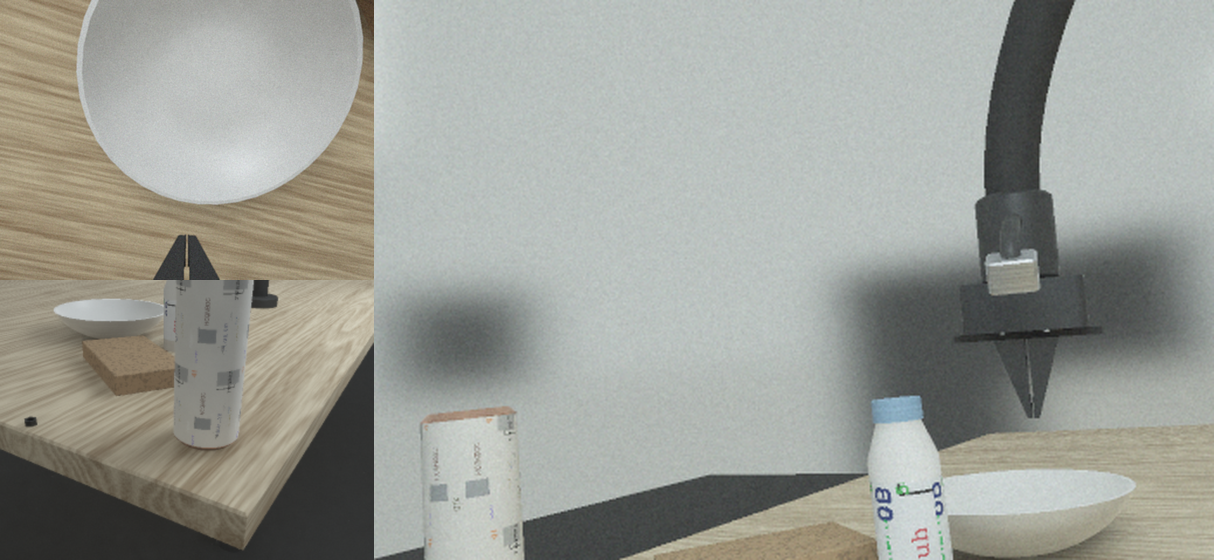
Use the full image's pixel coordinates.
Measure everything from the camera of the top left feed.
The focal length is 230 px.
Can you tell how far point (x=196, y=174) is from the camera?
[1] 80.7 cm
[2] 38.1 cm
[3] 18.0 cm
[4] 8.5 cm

3

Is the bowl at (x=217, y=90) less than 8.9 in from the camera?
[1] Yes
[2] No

1

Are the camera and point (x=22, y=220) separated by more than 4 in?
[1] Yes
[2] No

1

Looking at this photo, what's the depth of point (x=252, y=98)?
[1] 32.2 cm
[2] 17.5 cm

2

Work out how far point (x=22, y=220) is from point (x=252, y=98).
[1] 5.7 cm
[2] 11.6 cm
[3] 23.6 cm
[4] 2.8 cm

3

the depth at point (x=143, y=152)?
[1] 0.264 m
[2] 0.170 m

2

